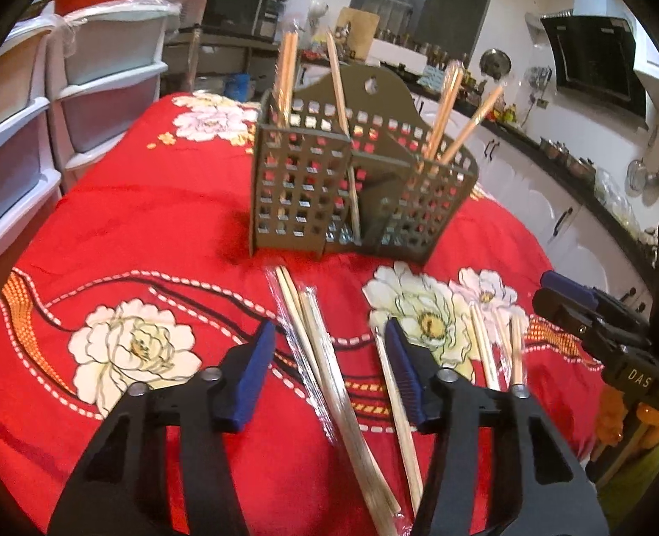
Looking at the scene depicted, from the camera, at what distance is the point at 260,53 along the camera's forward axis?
4.162 ft

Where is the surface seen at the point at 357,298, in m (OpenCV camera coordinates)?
(0.021, 0.023, 0.197)

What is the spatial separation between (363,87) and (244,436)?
268 mm

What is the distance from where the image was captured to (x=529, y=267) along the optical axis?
0.313 m

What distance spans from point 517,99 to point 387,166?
2.479m

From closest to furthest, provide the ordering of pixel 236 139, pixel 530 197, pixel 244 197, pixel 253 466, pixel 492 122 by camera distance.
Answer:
pixel 253 466 < pixel 244 197 < pixel 236 139 < pixel 530 197 < pixel 492 122

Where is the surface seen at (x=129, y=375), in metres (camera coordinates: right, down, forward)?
(-0.120, 0.066, 0.113)

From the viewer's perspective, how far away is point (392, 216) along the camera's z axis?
0.679 ft

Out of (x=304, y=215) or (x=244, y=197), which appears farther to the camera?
(x=244, y=197)

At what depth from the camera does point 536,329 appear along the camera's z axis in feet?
0.736

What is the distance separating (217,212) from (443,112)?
240 mm

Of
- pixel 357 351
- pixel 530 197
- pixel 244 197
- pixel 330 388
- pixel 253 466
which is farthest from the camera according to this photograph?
pixel 530 197

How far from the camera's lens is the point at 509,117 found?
1.460 metres

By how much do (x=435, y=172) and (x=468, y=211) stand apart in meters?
0.228

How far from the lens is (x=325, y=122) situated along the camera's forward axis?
8.11 inches

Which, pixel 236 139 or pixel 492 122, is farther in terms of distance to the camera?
pixel 492 122

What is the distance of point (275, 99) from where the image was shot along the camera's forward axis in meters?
0.179

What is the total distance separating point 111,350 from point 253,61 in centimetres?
193.6

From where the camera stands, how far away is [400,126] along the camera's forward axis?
21.5 cm

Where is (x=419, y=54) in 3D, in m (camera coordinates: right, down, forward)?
(0.761, -1.777, 1.541)

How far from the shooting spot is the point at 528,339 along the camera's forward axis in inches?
8.34

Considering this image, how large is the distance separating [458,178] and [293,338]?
178mm

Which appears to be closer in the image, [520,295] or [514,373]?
[514,373]
